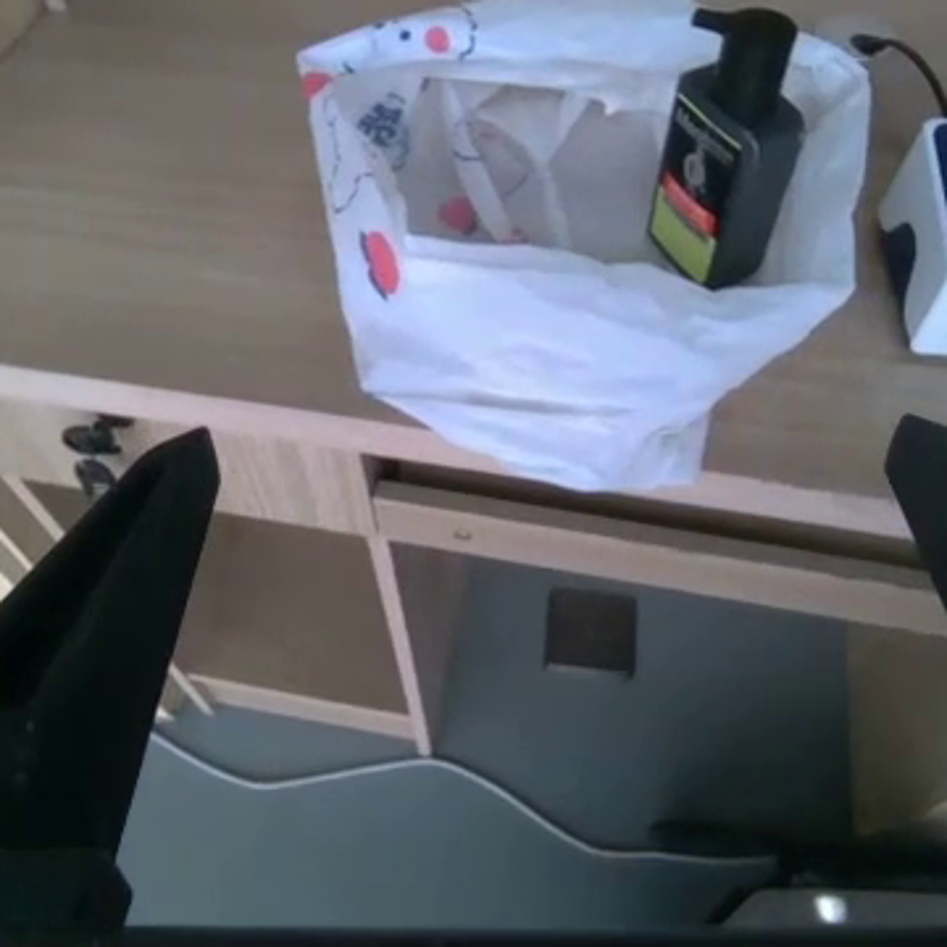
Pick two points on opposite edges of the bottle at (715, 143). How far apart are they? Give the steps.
Physical span ≈ 6.4 cm
Edges: (670, 133), (796, 161)
Span in the image = √((796 − 670)² + (161 − 133)²) = 129 px
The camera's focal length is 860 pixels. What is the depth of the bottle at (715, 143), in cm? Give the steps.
Distance from the camera = focal length × physical span ÷ span in the image = 860 × 6.4 ÷ 129 = 42.7 cm
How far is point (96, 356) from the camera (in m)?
0.454
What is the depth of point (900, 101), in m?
0.585
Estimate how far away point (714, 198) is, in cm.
42.9
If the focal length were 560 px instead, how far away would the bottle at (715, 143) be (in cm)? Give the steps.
Distance from the camera = focal length × physical span ÷ span in the image = 560 × 6.4 ÷ 129 = 27.8 cm
